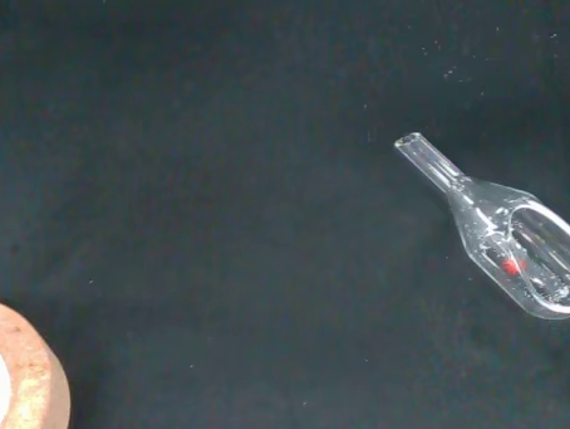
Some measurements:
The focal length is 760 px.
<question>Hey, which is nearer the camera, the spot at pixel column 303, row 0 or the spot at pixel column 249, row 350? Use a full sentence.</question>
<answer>Comparing the spot at pixel column 303, row 0 and the spot at pixel column 249, row 350, the smaller distance from the camera belongs to the spot at pixel column 249, row 350.</answer>
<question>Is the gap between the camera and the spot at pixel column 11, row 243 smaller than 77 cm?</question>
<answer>Yep</answer>
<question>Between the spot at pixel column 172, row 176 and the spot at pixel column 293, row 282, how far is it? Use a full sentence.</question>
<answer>The distance of the spot at pixel column 293, row 282 from the spot at pixel column 172, row 176 is about 7.8 cm.</answer>
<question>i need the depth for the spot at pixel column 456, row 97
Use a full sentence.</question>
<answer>The spot at pixel column 456, row 97 sits 38.0 cm from the camera.</answer>
